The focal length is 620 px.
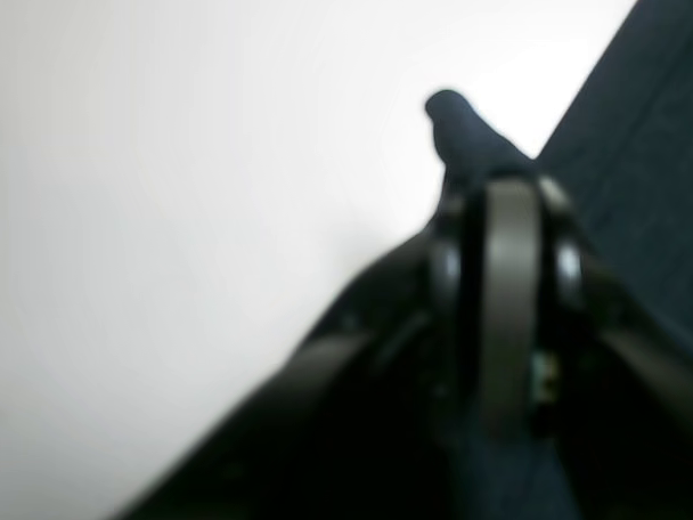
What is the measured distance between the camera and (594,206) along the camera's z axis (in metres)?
0.188

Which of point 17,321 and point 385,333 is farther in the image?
point 17,321

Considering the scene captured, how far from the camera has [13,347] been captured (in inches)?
8.66

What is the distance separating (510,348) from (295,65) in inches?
6.12

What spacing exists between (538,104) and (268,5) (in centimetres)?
10.0

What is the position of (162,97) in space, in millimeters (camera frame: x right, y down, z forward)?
(-59, -54, 228)

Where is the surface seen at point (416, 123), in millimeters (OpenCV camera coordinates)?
(24, -46, 208)

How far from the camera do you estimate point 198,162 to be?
22.1 cm

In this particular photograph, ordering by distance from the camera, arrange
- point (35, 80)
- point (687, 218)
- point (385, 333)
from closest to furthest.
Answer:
point (385, 333), point (687, 218), point (35, 80)

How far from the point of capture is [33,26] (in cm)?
24.4

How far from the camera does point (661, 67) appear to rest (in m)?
0.193

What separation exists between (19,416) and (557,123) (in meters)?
0.192

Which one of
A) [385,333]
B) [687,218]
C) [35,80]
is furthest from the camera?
[35,80]

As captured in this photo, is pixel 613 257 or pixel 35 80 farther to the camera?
pixel 35 80

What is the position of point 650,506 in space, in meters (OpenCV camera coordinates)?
(0.034, 0.028, 0.064)

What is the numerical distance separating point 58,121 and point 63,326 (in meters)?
0.069

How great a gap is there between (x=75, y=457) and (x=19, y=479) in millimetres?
17

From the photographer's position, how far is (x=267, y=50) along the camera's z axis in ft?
0.736

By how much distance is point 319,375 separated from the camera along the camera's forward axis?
77 mm

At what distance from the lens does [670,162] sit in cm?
18.6

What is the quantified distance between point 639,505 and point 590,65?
0.170 metres

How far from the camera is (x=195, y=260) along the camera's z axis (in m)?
0.214

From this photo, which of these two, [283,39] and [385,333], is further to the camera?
[283,39]
